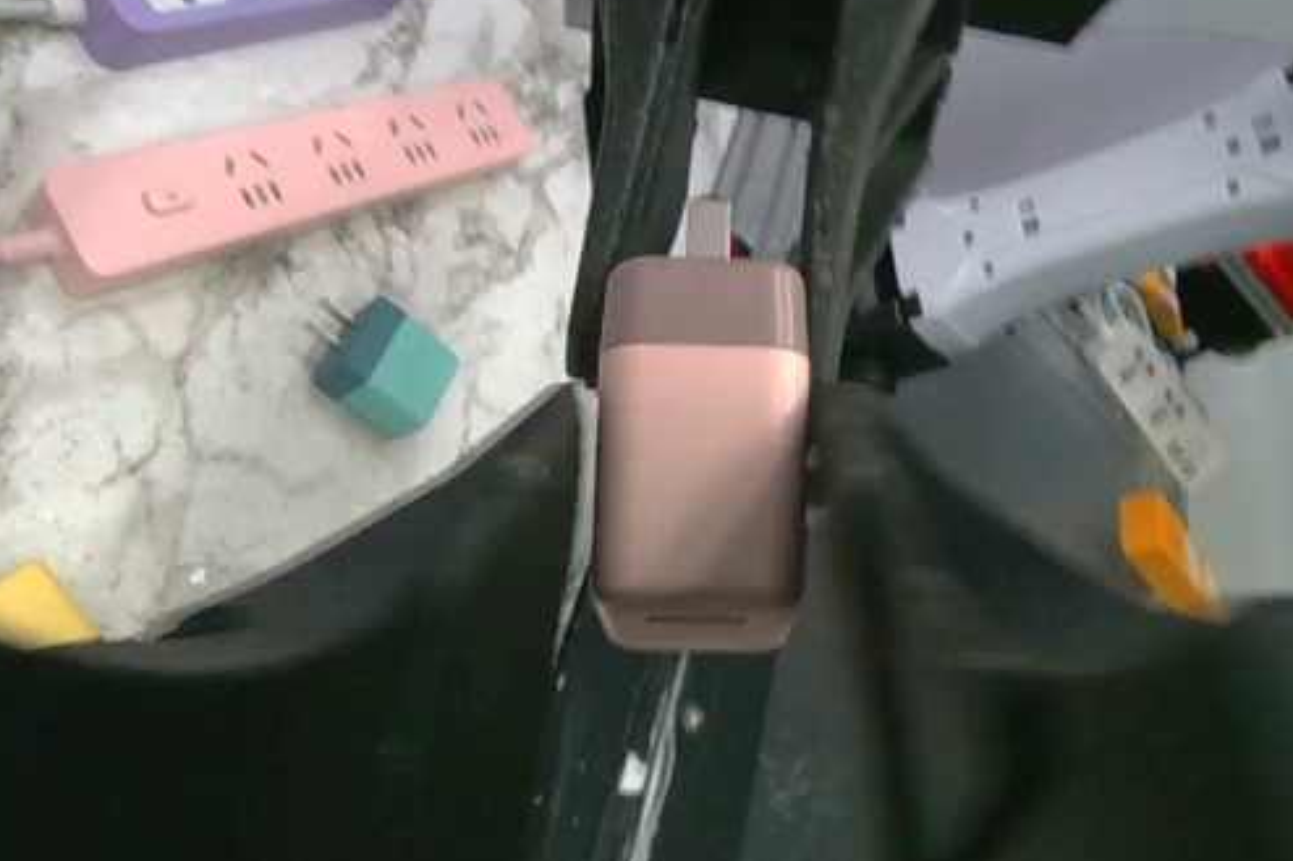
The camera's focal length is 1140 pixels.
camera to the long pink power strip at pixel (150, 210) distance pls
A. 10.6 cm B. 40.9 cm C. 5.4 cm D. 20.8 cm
B.

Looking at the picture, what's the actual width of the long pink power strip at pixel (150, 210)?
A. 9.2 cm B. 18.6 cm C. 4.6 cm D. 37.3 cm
C.

